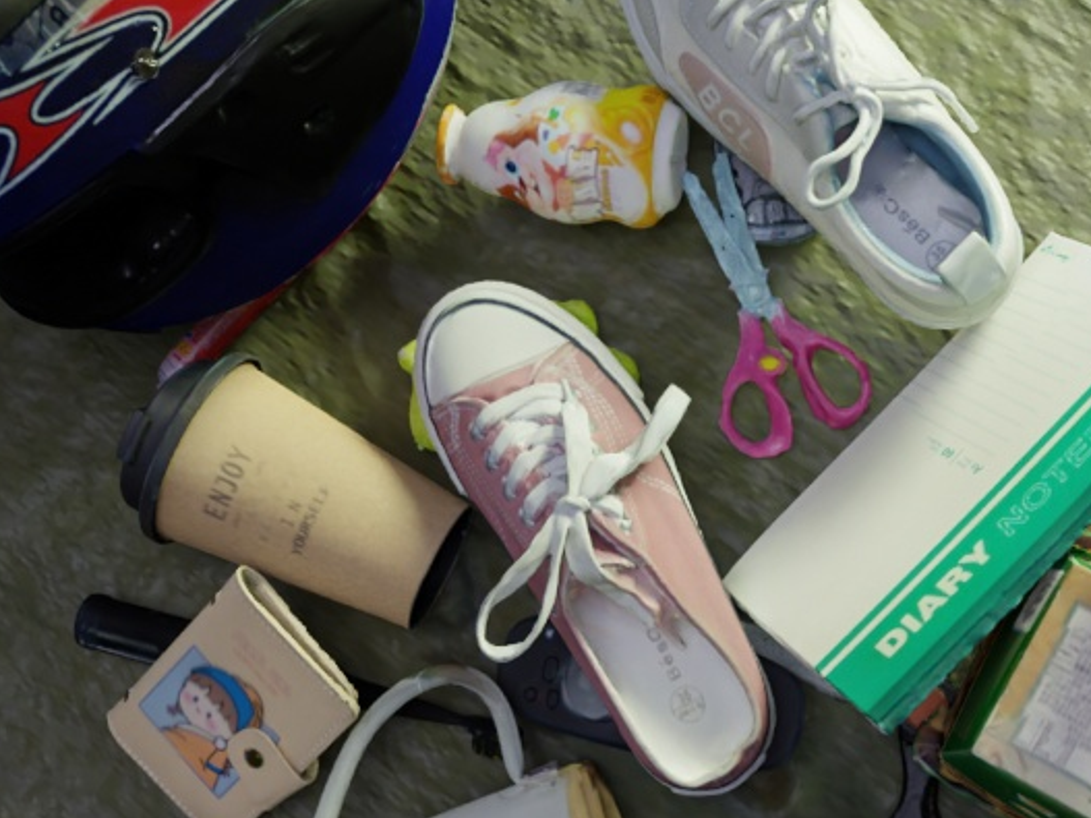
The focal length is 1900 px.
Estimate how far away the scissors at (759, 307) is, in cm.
82.0
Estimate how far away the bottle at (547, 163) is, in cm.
84.5
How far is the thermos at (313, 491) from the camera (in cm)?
83.3
